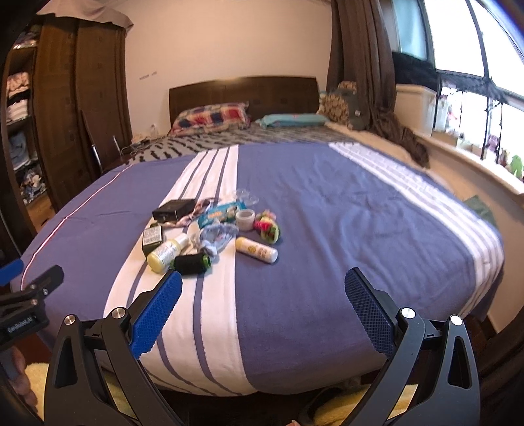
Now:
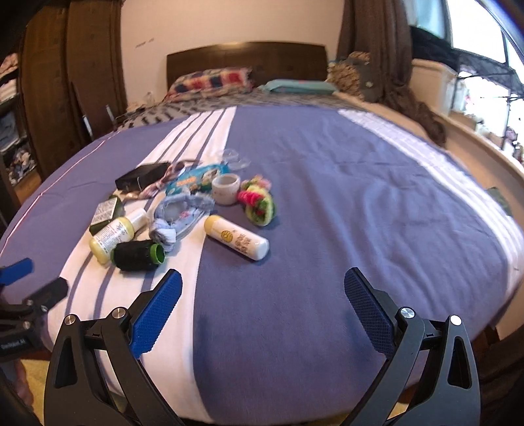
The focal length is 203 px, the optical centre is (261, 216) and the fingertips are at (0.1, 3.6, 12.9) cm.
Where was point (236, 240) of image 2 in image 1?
[258, 251]
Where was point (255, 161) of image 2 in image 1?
[262, 198]
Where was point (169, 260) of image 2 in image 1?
[213, 266]
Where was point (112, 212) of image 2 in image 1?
[160, 236]
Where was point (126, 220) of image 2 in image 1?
[175, 241]
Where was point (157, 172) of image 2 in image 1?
[187, 207]
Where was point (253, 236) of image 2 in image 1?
[268, 248]
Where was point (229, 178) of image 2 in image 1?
[247, 213]
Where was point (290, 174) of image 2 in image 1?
[288, 208]
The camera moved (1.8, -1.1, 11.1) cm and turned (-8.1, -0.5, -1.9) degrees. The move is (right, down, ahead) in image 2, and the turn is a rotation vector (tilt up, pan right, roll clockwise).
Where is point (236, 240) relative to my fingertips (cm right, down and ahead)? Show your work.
Match in image 1: (258, 251)
Lens distortion: small
With the camera's turn undone = (258, 251) rotated by (8.1, 0.5, 1.9) degrees = (259, 222)
Disparity in x = 259 − 236 = 23 px
Pixels from centre = 259 − 261 = -2 px
Depth = (focal length × move right − pixels from centre × move ahead) / disparity = (203 × 1.8 − (-2) × 11.1) / 23 = (365.4 − (-22.2)) / 23 = 387.6 / 23 = 16.9 cm
Right of the camera = (x − centre x) × depth / focal length = (236 − 261) × 16.9 / 203 = -2.1 cm
Down from the camera = (y − centre y) × depth / focal length = (240 − 216) × 16.9 / 203 = 2.0 cm
From the fingertips = (right, down, depth) − fingertips = (-2.1, 2.0, 16.9) − (0.1, 3.6, 12.9) = (-2.2, -1.6, 4.0) cm
Between the fingers? no
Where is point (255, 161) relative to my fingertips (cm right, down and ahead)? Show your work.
Match in image 1: (262, 198)
Lens distortion: small
With the camera's turn undone = (262, 198) rotated by (8.1, 0.5, 1.9) degrees = (265, 169)
Disparity in x = 265 − 255 = 10 px
Pixels from centre = 265 − 261 = 4 px
Depth = (focal length × move right − pixels from centre × move ahead) / disparity = (203 × 1.8 − 4 × 11.1) / 10 = (365.4 − 44.4) / 10 = 321 / 10 = 32.1 cm
Right of the camera ≈ -0.9 cm
Down from the camera ≈ -9.0 cm
From the fingertips = (right, down, depth) − fingertips = (-0.9, -9.0, 32.1) − (0.1, 3.6, 12.9) = (-1.0, -12.6, 19.2) cm
Between the fingers? no
